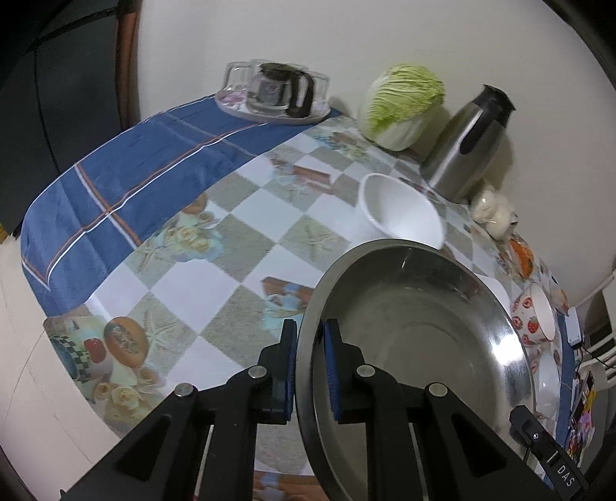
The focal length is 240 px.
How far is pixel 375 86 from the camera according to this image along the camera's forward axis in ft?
1.256

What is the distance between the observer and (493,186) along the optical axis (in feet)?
1.549

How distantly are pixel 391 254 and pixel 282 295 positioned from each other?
105 mm

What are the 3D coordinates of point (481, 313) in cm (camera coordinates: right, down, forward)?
(16.7, 5.7, 17.8)

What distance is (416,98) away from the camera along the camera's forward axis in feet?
1.138

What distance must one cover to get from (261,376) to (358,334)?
0.091 m

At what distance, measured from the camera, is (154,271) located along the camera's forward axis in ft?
0.642

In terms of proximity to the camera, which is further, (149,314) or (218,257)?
(218,257)

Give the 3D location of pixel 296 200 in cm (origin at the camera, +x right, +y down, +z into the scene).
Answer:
(-1.5, -6.4, 30.0)

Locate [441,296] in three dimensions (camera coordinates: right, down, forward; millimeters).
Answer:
(118, 39, 184)

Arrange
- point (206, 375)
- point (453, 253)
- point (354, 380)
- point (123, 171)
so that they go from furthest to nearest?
point (453, 253) > point (123, 171) > point (206, 375) > point (354, 380)

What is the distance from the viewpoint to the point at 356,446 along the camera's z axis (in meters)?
0.101

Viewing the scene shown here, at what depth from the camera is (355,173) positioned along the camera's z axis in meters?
0.376

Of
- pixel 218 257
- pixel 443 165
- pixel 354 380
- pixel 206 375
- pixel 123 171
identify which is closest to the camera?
pixel 354 380

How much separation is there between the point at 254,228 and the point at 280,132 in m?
0.240

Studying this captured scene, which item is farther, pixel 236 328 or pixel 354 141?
pixel 354 141

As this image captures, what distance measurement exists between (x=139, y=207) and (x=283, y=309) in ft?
0.691

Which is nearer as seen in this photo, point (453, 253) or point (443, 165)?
point (453, 253)

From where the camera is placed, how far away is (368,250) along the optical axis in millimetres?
163

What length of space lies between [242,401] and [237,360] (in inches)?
4.91

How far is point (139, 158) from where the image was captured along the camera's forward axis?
278 mm

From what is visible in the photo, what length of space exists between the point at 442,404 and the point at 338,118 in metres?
0.592

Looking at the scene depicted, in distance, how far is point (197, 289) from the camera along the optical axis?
19.9 cm
